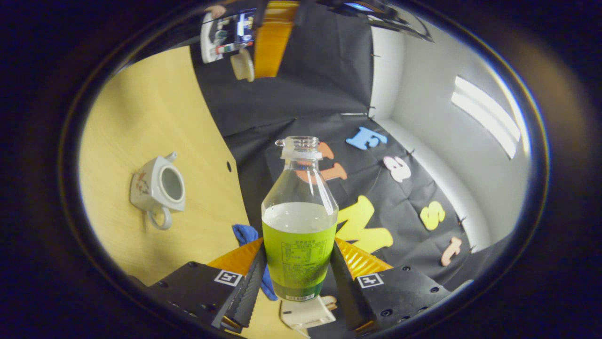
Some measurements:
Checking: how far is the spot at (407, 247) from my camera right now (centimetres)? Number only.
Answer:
57.5
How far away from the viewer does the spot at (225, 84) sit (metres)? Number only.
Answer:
0.748
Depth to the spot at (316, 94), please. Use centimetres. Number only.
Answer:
113.5
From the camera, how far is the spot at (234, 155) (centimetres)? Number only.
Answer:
96.2
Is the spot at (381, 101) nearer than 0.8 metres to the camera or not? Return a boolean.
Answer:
False
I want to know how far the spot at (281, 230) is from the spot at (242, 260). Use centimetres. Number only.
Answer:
4.2
